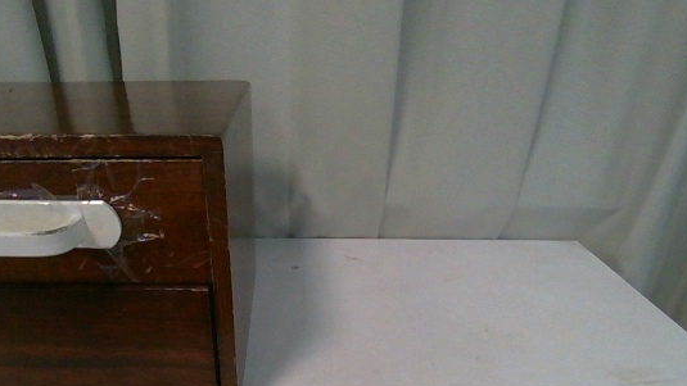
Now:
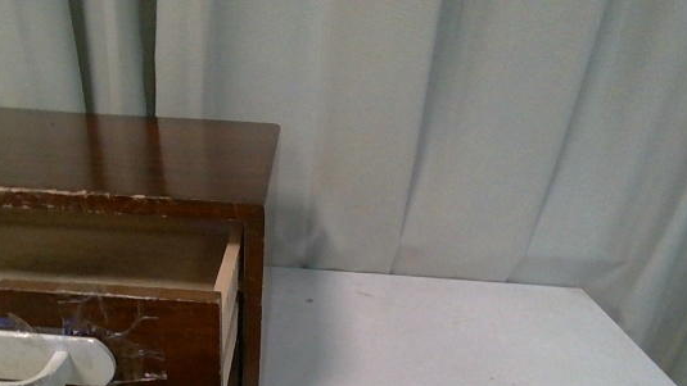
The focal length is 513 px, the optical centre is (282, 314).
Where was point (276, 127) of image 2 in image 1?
[245, 83]
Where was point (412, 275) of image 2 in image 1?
[401, 237]
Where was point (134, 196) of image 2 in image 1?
[82, 136]
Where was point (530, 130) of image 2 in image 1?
[512, 73]
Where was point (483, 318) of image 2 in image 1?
[475, 274]
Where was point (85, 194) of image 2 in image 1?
[31, 137]
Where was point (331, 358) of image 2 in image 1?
[318, 320]
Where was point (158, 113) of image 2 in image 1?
[125, 79]
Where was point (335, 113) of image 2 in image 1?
[308, 69]
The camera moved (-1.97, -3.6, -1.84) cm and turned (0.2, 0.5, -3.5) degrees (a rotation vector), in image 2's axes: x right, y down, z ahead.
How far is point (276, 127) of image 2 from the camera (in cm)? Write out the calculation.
In image 1: (245, 83)
Lens distortion: small
With the camera's turn undone = (245, 83) rotated by (-0.2, -0.5, 3.5) degrees = (255, 83)
Disparity in y = 83 - 127 = -44 px
Pixels from centre = 83 - 314 = -231 px
Depth = (focal length * move down - pixels from centre * move ahead) / disparity = (513 * (-3.6) - (-231) * (-1.84)) / (-44) = (-1846.8 - 425.04) / (-44) = -2271.84 / (-44) = 51.6 cm
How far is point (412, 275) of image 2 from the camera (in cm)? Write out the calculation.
In image 1: (401, 237)
Lens distortion: small
With the camera's turn undone = (401, 237) rotated by (-0.2, -0.5, 3.5) degrees = (401, 246)
Disparity in y = 246 - 275 = -29 px
Pixels from centre = 246 - 314 = -68 px
Depth = (focal length * move down - pixels from centre * move ahead) / disparity = (513 * (-3.6) - (-68) * (-1.84)) / (-29) = (-1846.8 - 125.12) / (-29) = -1971.92 / (-29) = 68.0 cm
